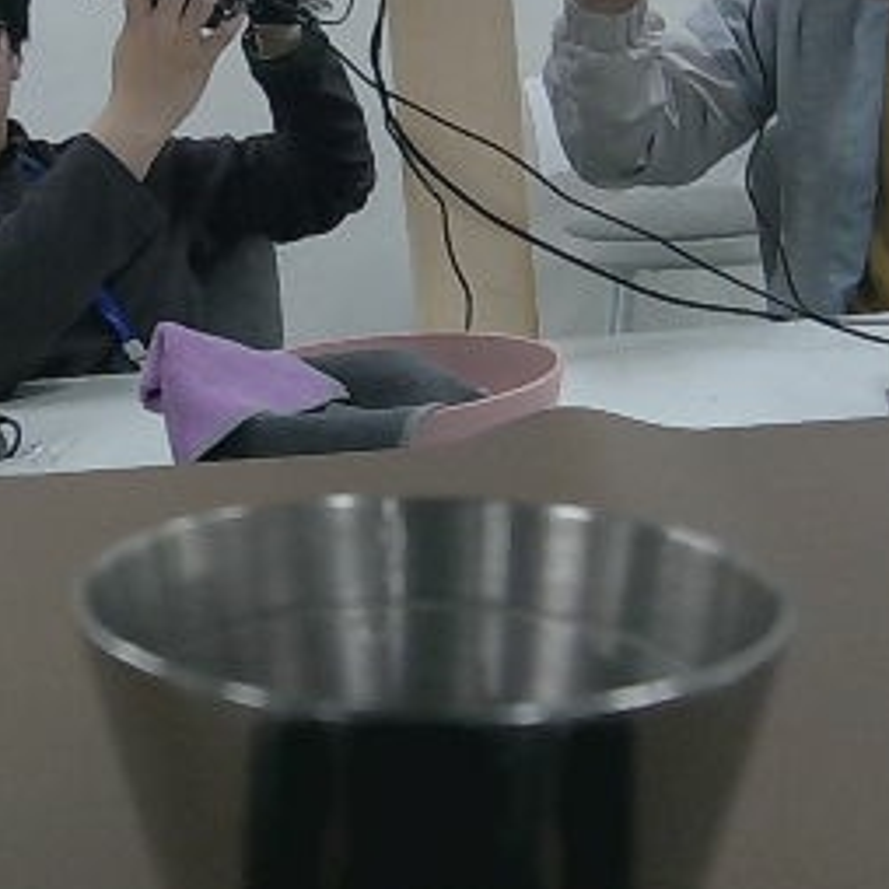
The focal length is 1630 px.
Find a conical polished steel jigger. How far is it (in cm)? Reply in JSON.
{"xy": [428, 733], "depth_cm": 17.3}
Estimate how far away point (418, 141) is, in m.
1.211
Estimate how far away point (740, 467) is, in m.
0.582
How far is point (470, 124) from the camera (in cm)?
120.7
